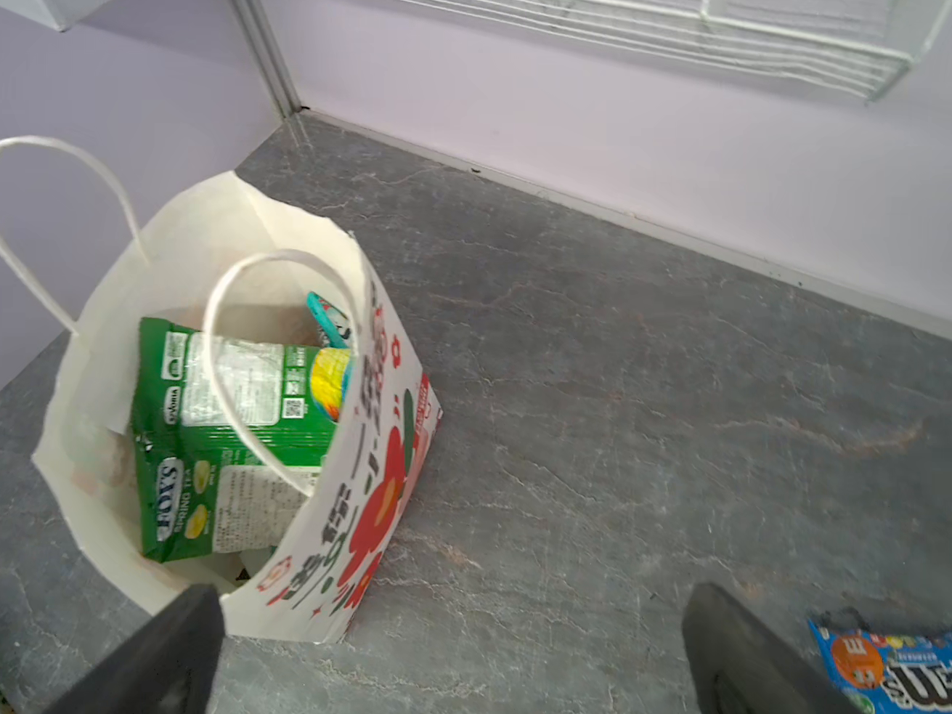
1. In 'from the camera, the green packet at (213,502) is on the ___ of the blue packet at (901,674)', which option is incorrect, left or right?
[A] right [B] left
A
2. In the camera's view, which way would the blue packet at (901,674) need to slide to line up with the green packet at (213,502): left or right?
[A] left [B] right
A
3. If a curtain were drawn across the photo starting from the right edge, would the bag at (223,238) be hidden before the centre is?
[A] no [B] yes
A
